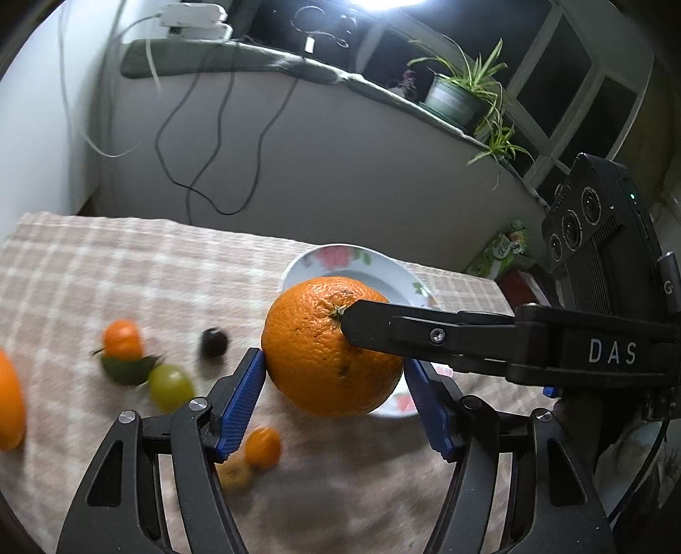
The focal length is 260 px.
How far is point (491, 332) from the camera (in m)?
0.06
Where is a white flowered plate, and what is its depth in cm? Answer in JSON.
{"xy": [379, 272], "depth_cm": 29.1}
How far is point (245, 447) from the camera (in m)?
0.14
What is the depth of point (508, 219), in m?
0.77
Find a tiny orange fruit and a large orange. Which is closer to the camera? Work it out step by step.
Tiny orange fruit: pixel (263, 443), depth ≈ 13.9 cm
Large orange: pixel (327, 376), depth ≈ 10.3 cm
Depths: 10.3 < 13.9
Closer: large orange
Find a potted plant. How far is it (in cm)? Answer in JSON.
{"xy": [462, 96], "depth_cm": 46.7}
